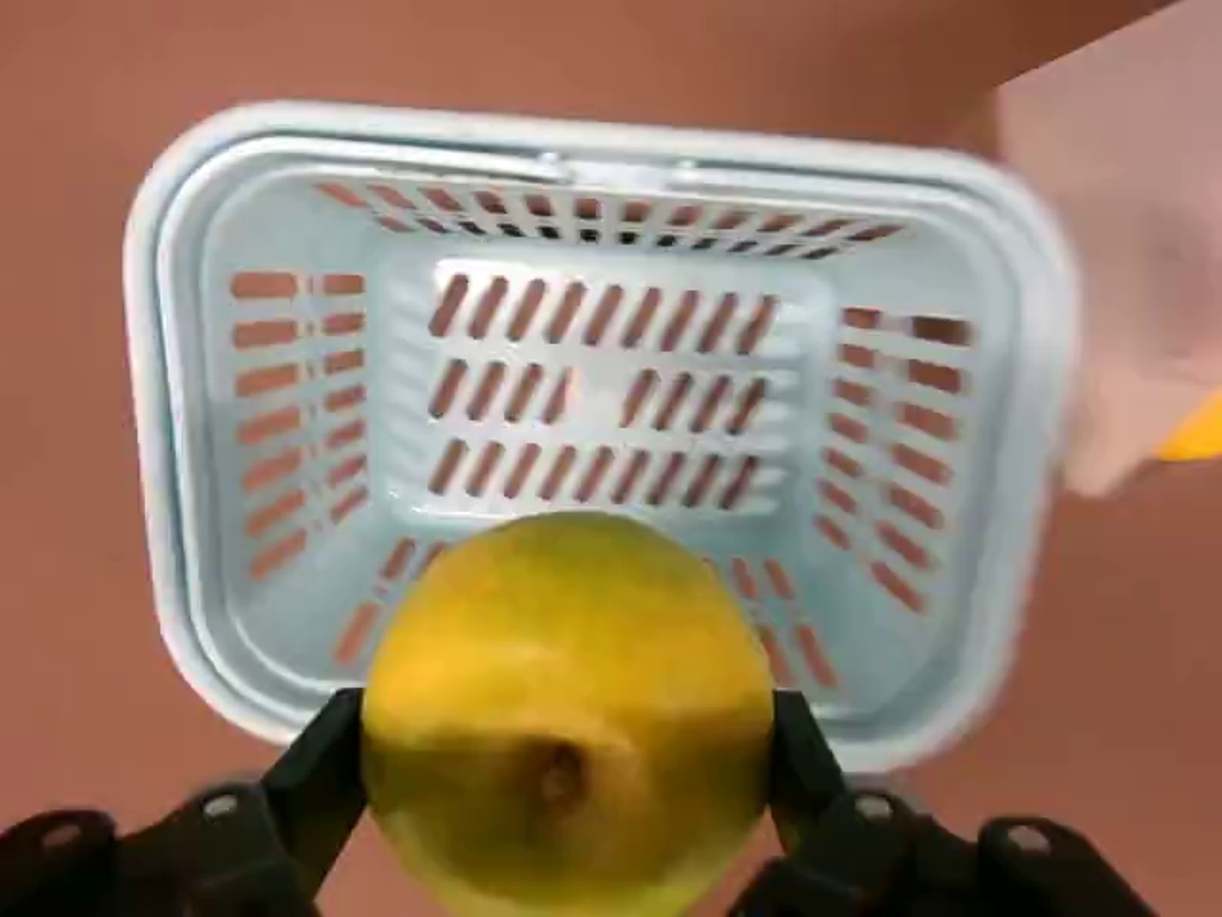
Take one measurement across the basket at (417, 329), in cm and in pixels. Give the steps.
Physical size: about 32.1 cm
Edge pixels: (137, 414), (1050, 461)
Size in the image = sqrt((1050 - 137)^2 + (461 - 414)^2) = 914 px
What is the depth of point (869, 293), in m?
0.368
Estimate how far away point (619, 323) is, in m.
0.425
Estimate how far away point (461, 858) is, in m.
0.125
